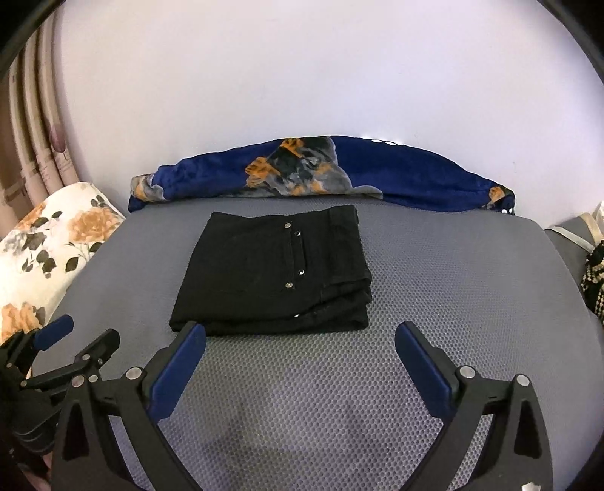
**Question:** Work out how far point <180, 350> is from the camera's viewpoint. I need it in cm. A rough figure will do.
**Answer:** 8

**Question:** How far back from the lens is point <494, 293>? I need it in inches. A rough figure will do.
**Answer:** 10

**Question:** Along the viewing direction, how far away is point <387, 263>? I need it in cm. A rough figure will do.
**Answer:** 33

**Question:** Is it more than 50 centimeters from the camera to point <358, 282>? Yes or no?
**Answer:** No

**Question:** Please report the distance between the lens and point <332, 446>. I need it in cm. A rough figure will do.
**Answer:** 17

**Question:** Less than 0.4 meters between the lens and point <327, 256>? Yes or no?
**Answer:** Yes

